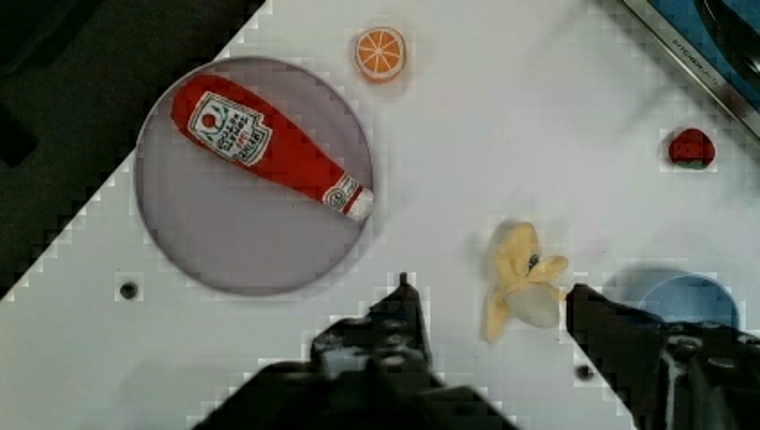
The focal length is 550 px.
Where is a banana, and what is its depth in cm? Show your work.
Pixel: (518, 276)
Edge pixels: (524, 320), (532, 224)
Size in the image = √((532 − 524)² + (320 − 224)²) = 96 px
Real size ≈ 10.6 cm
Distance = focal length × real size ÷ size in the image = 550 × 10.6 ÷ 96 = 60.7 cm
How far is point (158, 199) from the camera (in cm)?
59.3
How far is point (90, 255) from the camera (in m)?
0.593
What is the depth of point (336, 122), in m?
0.609
